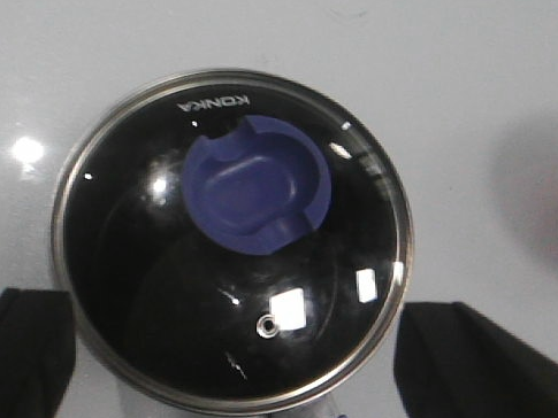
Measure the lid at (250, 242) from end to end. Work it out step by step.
Actual size ≈ 16.8 cm
Endpoints: (53, 242), (410, 242)
Size in pixels = 410 - 53 = 357 px
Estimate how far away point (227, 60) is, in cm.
40.8
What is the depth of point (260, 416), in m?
0.250
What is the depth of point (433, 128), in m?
0.410
